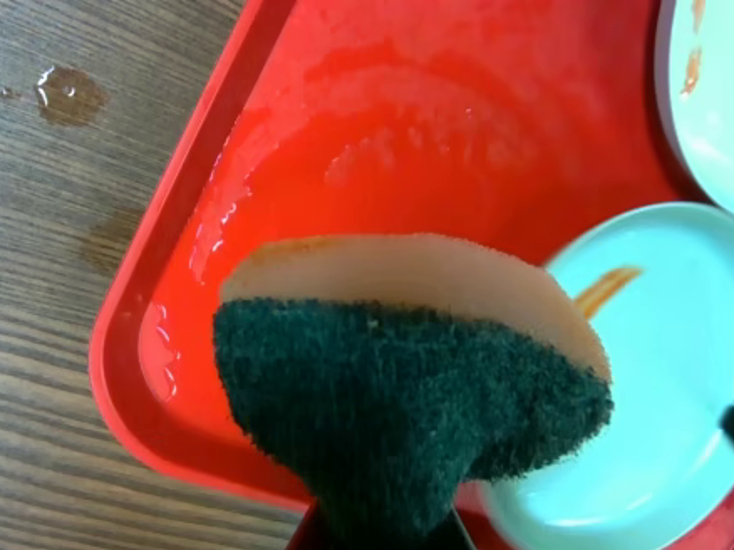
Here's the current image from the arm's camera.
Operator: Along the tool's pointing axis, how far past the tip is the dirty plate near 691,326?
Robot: ~18.0 cm
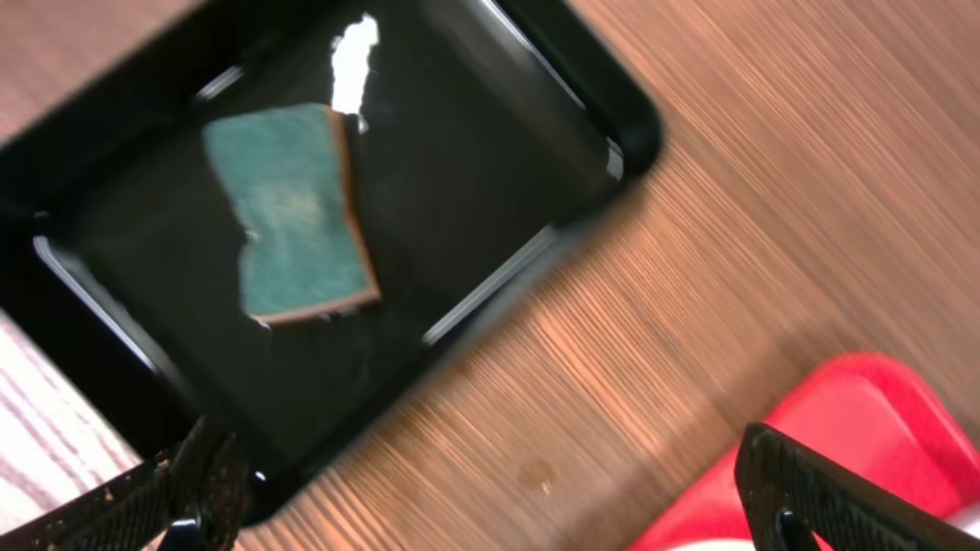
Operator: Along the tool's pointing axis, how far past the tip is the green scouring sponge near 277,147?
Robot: ~15.2 cm
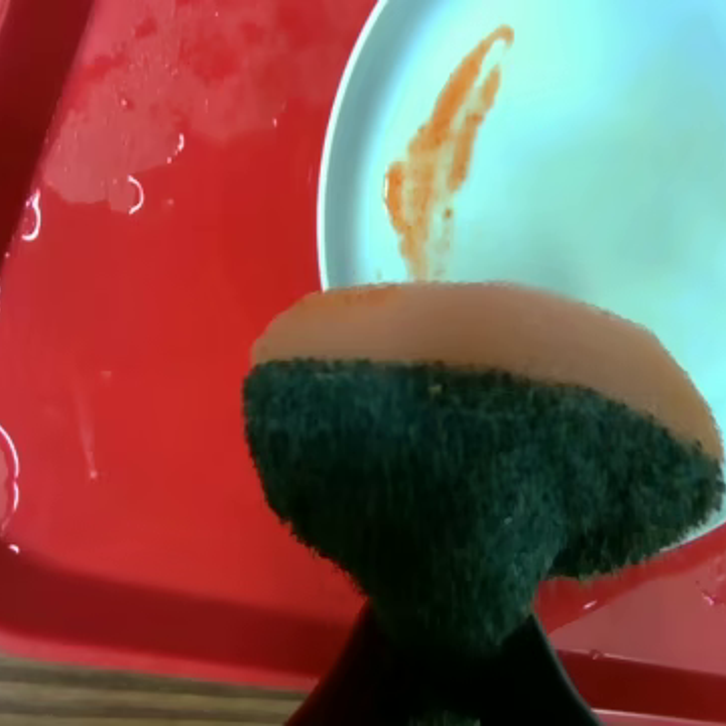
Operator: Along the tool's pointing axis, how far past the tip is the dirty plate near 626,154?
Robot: ~12.9 cm
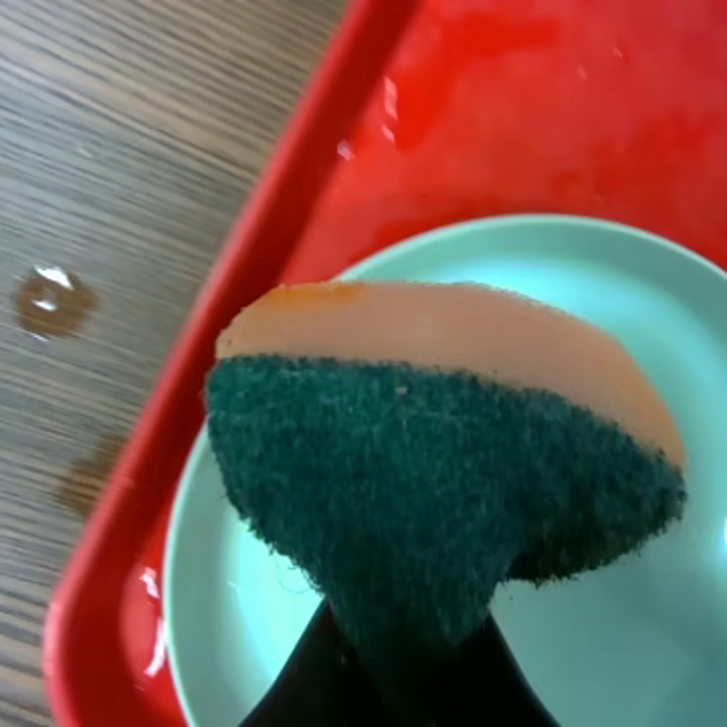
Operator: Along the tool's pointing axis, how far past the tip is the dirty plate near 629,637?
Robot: ~6.9 cm
